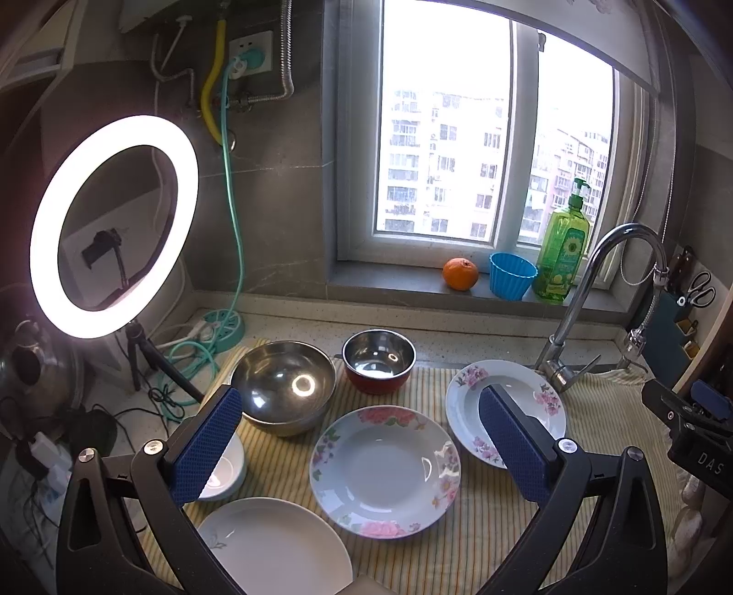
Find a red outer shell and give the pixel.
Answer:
(380, 385)

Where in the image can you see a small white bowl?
(227, 475)

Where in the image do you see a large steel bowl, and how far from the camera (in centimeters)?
(284, 385), 37.8 centimeters

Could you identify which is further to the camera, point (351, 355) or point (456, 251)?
point (456, 251)

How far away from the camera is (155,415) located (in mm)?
372

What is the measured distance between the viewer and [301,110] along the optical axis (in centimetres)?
38.2

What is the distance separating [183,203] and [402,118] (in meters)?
0.456

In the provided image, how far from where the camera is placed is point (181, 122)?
37.9cm

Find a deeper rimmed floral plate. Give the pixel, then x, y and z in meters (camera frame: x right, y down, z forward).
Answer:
[524, 389], at (0.271, 0.142, 0.400)

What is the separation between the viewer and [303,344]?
400mm

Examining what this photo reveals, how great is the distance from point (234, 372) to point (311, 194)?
1.062ft

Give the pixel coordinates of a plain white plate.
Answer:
(274, 544)

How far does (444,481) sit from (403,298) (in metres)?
0.371

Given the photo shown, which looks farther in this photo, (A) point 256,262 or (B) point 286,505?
(A) point 256,262

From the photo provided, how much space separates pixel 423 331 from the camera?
23.22 inches

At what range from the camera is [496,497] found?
26.7 centimetres

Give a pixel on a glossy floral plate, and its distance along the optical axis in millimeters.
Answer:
(385,471), 310 millimeters

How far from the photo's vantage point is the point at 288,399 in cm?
36.4

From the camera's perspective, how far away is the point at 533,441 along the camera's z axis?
6.7cm

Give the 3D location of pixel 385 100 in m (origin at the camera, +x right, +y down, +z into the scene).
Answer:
(0.048, -0.425, 0.475)

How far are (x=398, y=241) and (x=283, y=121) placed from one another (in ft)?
1.192

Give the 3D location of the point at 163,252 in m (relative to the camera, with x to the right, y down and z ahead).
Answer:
(-0.274, -0.071, 0.314)

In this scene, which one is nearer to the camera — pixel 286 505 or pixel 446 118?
pixel 286 505
